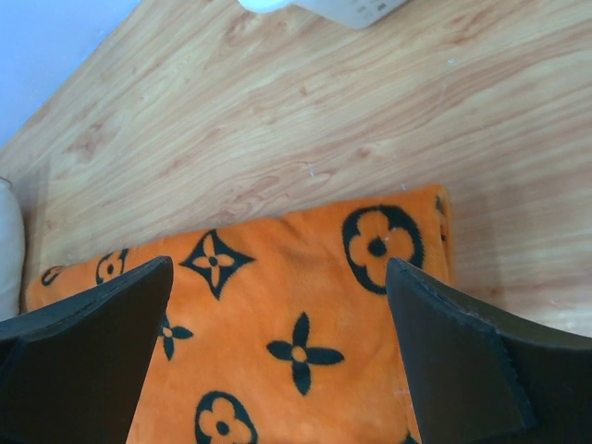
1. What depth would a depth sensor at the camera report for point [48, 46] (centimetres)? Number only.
54.1
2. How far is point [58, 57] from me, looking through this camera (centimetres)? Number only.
56.3
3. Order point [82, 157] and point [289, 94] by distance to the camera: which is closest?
point [289, 94]
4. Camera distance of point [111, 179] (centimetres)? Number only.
48.3
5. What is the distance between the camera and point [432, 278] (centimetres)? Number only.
11.8
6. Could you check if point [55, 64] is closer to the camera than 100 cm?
yep
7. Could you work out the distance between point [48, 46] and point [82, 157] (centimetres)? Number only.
17.7
